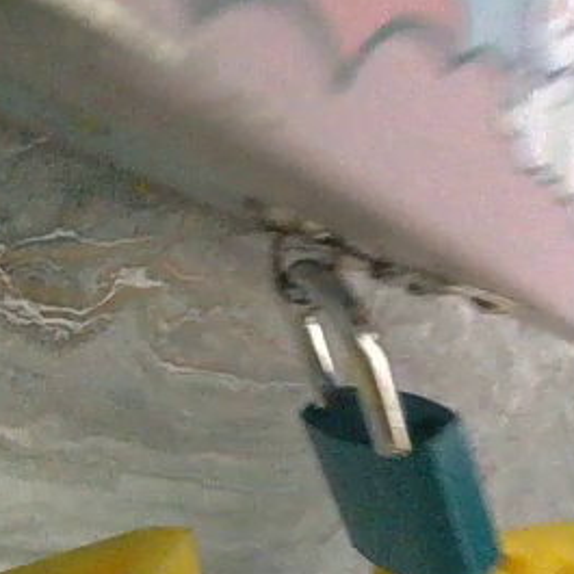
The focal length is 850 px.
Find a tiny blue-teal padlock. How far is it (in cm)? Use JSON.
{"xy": [395, 453], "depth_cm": 10.5}
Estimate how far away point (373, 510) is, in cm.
11.2
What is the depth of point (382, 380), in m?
0.104
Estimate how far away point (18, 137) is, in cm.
11.5
